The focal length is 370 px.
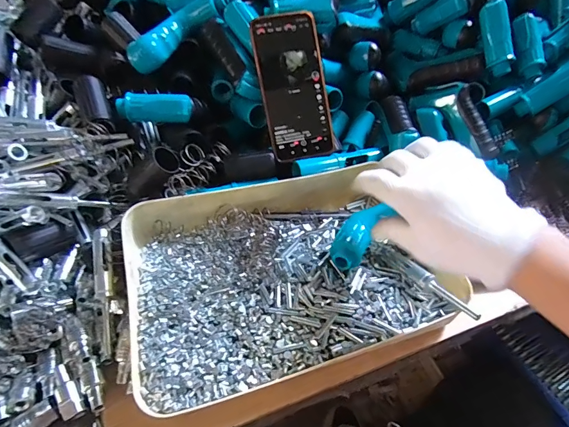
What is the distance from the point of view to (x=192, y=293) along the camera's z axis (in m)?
0.370

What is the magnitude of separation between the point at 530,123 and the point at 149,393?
1.885 ft

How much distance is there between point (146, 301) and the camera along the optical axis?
0.357 m

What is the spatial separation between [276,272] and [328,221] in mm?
112

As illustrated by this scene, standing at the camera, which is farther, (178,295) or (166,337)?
(178,295)

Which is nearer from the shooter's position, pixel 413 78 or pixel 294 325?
pixel 294 325

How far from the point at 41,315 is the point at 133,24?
37.5 cm

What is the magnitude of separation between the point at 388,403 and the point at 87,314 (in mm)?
714

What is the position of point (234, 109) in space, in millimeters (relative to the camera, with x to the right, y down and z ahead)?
(-65, -133, 493)

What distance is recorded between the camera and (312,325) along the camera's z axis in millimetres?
336

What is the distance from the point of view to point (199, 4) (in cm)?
48.2

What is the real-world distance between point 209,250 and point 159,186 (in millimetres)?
93

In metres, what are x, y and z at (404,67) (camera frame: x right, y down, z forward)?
(0.176, -0.212, 0.555)

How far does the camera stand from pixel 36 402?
13.14 inches

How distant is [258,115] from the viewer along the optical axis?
47.4 cm

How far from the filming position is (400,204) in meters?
0.294

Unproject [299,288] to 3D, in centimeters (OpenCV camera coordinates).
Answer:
(1.5, 7.4, 35.7)

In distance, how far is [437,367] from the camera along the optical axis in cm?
65.6

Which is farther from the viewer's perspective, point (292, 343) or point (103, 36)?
point (103, 36)

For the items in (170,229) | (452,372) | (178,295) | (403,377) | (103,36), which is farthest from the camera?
(403,377)

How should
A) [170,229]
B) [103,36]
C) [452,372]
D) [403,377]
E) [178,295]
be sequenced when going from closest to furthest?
1. [178,295]
2. [170,229]
3. [103,36]
4. [452,372]
5. [403,377]

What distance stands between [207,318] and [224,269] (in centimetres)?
6.3

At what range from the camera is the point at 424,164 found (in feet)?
1.007
